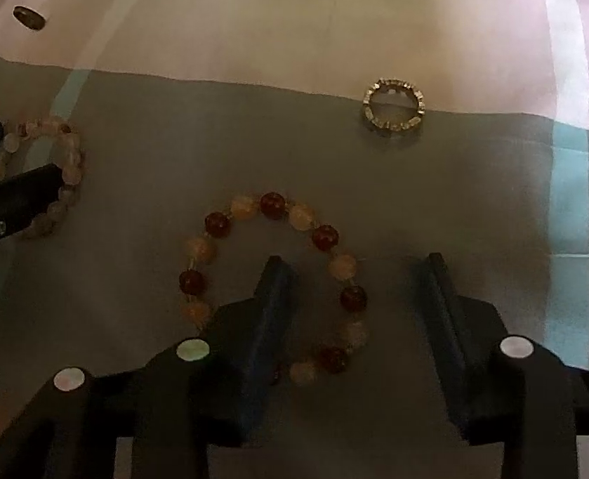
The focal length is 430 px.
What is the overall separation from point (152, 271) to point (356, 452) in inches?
3.31

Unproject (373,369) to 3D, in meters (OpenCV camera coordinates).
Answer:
(0.021, 0.038, 0.119)

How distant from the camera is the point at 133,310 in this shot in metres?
0.135

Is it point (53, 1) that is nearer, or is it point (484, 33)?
point (484, 33)

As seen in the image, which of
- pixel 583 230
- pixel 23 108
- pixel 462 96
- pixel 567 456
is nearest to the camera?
pixel 567 456

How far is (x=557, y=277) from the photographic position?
115 millimetres

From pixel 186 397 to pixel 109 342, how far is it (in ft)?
0.250

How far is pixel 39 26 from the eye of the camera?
0.627ft

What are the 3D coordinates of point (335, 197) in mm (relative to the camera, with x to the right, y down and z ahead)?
(13, -13, 135)

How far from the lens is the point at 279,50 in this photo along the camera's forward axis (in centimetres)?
15.6

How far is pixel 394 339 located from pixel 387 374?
0.034 ft

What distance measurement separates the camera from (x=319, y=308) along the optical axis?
0.414 ft

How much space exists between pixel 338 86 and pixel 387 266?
2.65 inches

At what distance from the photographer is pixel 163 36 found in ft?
0.557

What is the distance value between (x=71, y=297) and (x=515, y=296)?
0.147 metres

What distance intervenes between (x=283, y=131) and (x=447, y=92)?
0.196 feet

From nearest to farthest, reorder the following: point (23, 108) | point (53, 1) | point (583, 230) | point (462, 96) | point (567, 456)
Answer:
point (567, 456)
point (583, 230)
point (462, 96)
point (23, 108)
point (53, 1)

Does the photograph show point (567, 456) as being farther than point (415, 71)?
No

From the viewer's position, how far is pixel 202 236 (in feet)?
0.456

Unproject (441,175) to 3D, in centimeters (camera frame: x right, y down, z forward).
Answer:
(4.7, -2.0, 13.1)

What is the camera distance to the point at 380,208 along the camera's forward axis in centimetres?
13.2

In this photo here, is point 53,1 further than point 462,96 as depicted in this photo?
Yes

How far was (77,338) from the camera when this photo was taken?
136 mm
